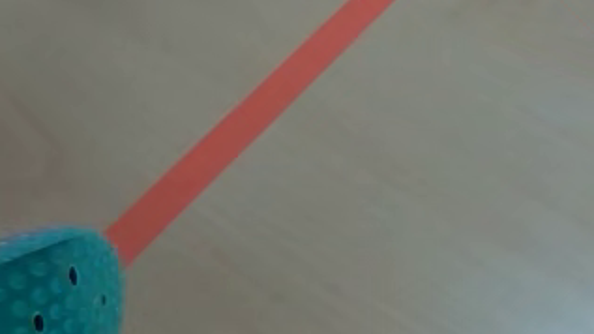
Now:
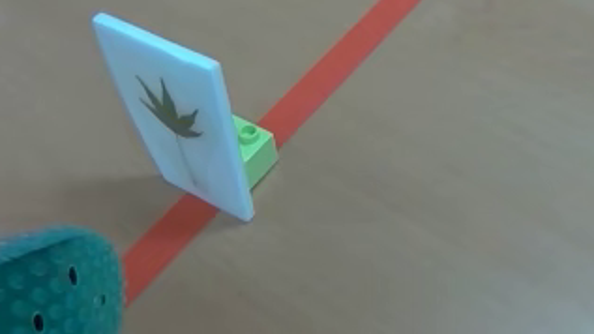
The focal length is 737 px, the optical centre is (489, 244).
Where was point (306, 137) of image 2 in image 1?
[303, 109]
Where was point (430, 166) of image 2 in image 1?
[429, 142]
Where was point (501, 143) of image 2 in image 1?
[502, 121]
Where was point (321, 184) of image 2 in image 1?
[318, 157]
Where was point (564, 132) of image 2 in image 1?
[567, 112]
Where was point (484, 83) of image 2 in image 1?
[486, 59]
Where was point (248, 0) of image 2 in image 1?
out of view
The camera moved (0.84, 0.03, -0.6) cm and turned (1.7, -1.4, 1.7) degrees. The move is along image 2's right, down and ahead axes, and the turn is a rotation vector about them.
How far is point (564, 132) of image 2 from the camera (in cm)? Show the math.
Match in image 1: (567, 112)
Lens distortion: small
Without the rotation = (567, 112) rotated by (-1.7, 1.4, -1.7) degrees = (581, 132)
Parallax in x = 581 - 564 = 17 px
Pixels from centre = 581 - 489 = 92 px
Depth = (focal length * move right - pixels from centre * move ahead) / parallax = (737 * 0.84 - 92 * (-0.6)) / 17 = (619.08 - (-55.2)) / 17 = 674.28 / 17 = 39.7 cm
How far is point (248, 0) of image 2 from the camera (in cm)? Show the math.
Match in image 1: out of view, so can't triangulate
Depth by eye: about 42.4 cm
